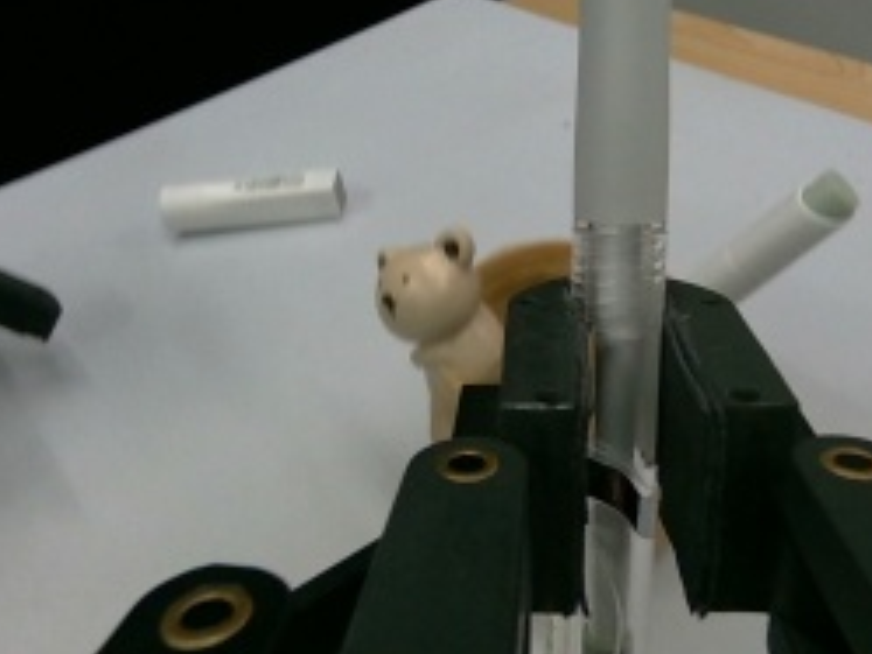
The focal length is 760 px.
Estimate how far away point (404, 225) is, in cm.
37.3
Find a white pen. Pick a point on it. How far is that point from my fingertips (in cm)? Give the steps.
Where the fingertips would meet: at (605, 337), depth ≈ 11.2 cm
White pen: at (782, 232), depth ≈ 16.6 cm
Forward = object depth − fingertip depth = 16.6 − 11.2 = 5.4 cm
Right of the fingertips ≈ 4.3 cm
Down from the fingertips ≈ -2.0 cm
Distance = √(forward² + right² + down²) = √(5.4² + 4.3² + (-2.0)²) = 7.2 cm
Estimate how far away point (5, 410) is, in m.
0.310
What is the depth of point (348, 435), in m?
0.279
